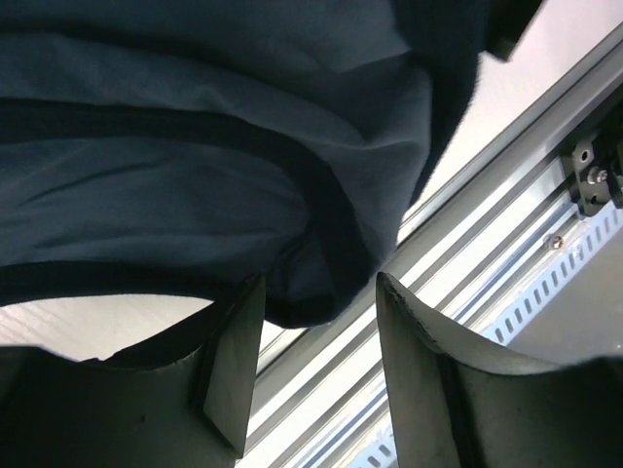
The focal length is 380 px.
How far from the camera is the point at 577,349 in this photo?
36.4 cm

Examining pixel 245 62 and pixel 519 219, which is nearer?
pixel 245 62

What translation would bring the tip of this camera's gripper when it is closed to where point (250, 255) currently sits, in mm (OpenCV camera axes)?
(-33, -9, 35)

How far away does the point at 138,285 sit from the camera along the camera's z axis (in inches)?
6.48

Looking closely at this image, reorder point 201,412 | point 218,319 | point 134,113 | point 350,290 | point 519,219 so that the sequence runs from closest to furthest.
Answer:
point 201,412, point 218,319, point 134,113, point 350,290, point 519,219

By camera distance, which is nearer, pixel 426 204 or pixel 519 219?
pixel 426 204

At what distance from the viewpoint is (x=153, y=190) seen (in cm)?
15.8

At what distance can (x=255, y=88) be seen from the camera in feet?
0.491

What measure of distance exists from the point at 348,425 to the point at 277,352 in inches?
3.48

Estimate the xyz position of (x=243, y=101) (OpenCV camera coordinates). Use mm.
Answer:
(-28, -51, 147)

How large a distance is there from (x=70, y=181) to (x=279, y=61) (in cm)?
9.4

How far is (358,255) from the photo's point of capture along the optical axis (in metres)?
0.181

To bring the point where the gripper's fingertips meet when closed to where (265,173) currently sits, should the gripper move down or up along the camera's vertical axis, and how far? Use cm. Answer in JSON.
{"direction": "up", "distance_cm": 4.6}

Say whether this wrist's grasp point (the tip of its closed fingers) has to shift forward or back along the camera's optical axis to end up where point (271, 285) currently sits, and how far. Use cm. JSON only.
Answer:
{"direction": "forward", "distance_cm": 4.2}

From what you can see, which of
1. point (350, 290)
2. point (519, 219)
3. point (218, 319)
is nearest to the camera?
point (218, 319)

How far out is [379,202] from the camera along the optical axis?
16.9 centimetres

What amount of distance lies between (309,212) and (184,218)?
0.057m

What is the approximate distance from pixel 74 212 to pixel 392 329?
0.129 metres

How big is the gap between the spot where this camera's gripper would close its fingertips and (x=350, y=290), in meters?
0.043

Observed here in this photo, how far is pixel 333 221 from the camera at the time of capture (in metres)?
0.177

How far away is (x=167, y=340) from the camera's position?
8.2cm

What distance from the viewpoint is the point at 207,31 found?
14.3 cm

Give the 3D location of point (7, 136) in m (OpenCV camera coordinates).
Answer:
(-0.106, -0.034, 0.129)

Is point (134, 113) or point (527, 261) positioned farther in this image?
point (527, 261)

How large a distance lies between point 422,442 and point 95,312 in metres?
0.144

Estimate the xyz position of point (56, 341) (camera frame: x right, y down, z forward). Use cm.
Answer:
(-11.0, 4.5, 15.9)

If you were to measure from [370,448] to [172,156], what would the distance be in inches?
9.48
